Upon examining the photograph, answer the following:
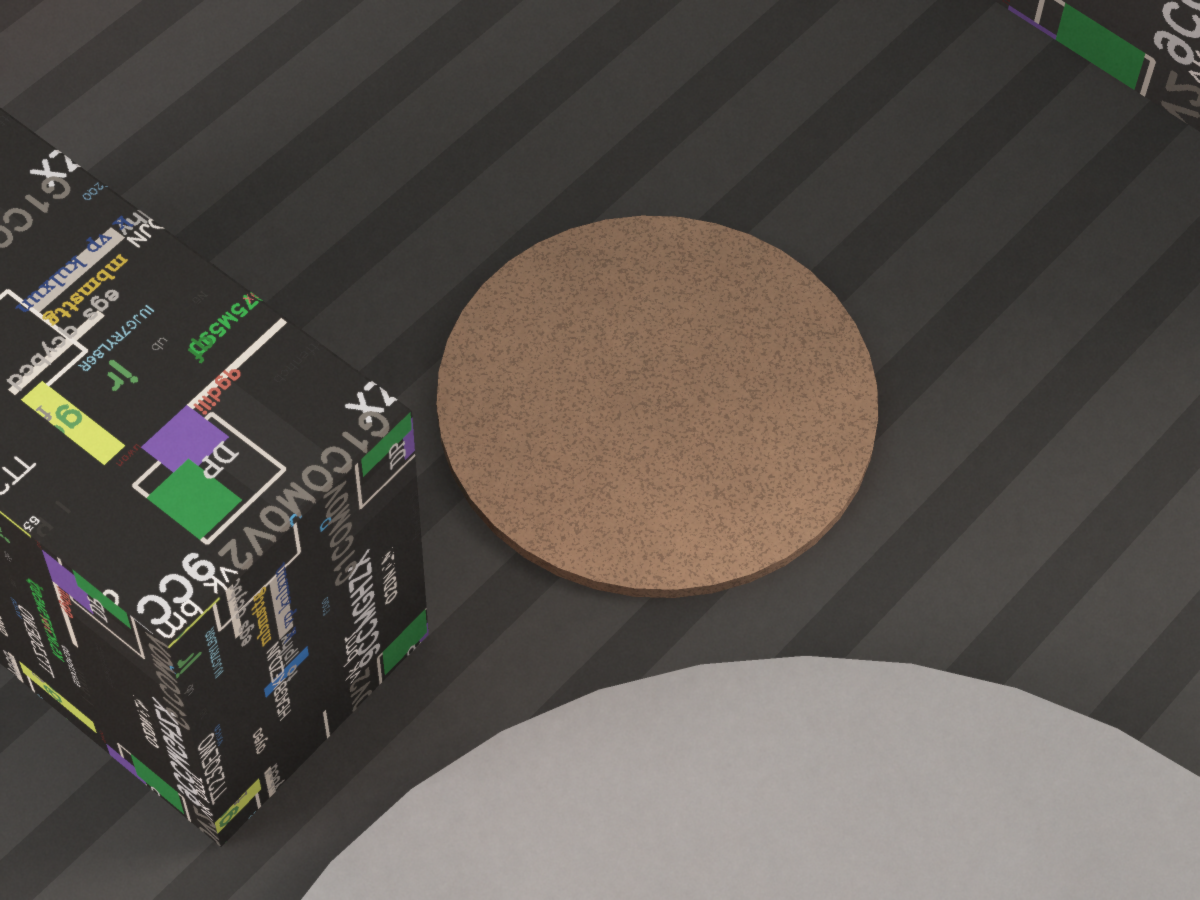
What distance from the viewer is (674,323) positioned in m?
0.627

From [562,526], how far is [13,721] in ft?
0.423

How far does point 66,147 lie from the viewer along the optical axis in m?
0.655

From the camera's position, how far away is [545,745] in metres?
0.554

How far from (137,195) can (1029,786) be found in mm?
262

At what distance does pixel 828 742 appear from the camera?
55.9 centimetres

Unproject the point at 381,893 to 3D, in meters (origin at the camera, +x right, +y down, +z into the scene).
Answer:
(-0.045, 0.091, 0.537)

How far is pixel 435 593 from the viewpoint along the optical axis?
1.945 feet

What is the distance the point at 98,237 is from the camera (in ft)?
1.719

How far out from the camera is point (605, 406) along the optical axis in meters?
0.615

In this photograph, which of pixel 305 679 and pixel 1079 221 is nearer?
pixel 305 679

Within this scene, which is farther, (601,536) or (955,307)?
(955,307)

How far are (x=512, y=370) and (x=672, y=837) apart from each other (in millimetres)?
126

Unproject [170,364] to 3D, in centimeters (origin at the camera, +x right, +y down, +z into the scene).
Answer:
(-8.3, -1.7, 50.9)

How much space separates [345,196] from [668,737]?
17.2 cm

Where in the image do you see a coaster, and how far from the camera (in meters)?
(657, 406), 0.615 meters

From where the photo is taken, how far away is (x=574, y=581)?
59.5cm

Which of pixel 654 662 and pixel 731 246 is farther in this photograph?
pixel 731 246
